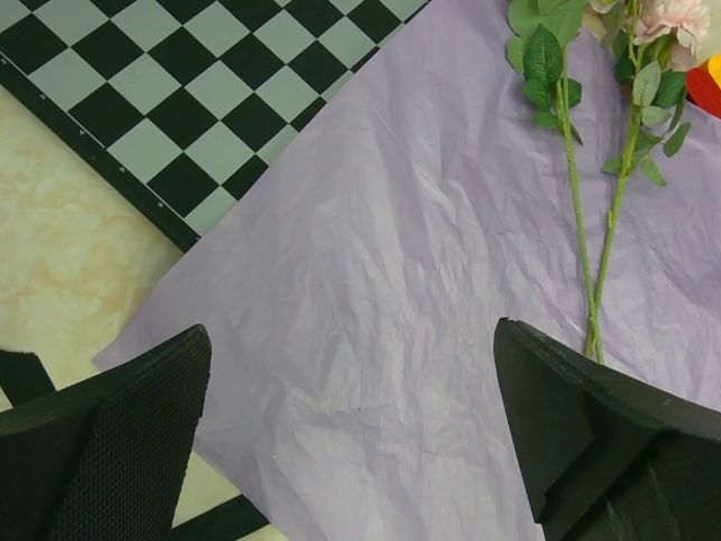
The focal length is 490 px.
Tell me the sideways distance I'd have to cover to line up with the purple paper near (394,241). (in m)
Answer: 0.027 right
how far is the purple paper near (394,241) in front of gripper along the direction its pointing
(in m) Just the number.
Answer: 0.170
